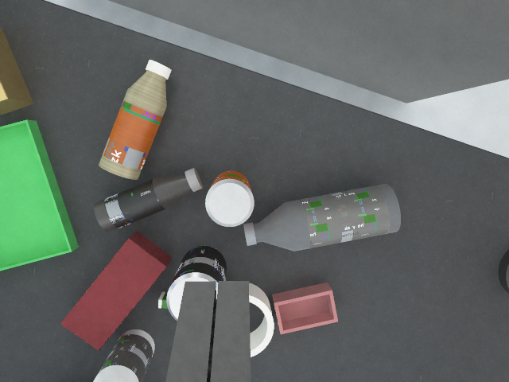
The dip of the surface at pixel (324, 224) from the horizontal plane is 4°.
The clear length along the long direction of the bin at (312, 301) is 7 cm.
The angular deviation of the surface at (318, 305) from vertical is 90°.
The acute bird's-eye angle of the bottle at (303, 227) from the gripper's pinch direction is 10°.
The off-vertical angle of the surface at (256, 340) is 0°.
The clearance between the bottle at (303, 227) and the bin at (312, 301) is 7 cm.
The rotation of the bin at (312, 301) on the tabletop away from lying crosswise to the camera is 12°.
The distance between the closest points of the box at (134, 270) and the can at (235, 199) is 10 cm.
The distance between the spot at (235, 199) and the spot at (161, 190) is 13 cm.
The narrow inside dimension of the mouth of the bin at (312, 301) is 4 cm.
